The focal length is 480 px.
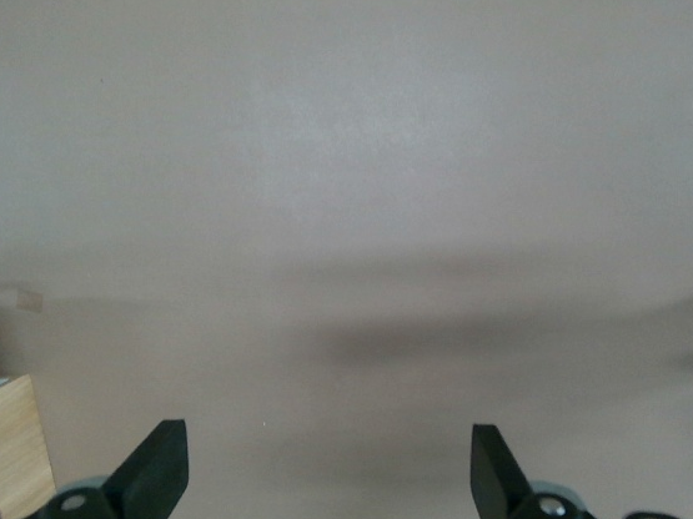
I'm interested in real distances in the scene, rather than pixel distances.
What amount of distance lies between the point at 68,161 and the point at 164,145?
109 millimetres

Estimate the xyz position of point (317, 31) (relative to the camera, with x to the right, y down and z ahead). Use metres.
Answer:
(-0.029, -0.233, 0.493)

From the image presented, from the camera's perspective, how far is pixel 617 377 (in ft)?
1.714

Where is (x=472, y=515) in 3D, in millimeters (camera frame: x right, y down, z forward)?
(148, 301, 558)

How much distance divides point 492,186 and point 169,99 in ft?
1.159

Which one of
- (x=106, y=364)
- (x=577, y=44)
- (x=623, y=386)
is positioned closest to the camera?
(x=577, y=44)

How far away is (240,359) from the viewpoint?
550 mm

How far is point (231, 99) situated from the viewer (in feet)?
1.672

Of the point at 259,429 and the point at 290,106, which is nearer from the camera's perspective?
the point at 290,106

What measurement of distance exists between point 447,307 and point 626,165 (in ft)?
0.782

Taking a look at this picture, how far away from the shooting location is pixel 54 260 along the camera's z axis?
1.804ft

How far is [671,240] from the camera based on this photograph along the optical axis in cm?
49.7

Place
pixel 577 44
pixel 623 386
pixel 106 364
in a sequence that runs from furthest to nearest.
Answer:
pixel 106 364 > pixel 623 386 > pixel 577 44

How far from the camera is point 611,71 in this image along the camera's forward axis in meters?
0.477

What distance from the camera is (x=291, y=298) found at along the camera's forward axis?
0.536 metres

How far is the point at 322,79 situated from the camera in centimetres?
50.0

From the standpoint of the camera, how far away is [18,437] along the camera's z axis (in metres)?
0.550

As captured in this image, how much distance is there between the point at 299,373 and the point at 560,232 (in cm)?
32.4

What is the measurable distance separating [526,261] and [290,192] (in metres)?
0.263

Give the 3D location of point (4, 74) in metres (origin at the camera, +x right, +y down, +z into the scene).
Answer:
(-0.364, -0.198, 0.524)

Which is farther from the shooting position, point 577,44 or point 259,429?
point 259,429

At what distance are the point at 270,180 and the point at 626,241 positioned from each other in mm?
385

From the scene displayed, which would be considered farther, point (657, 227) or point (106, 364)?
point (106, 364)
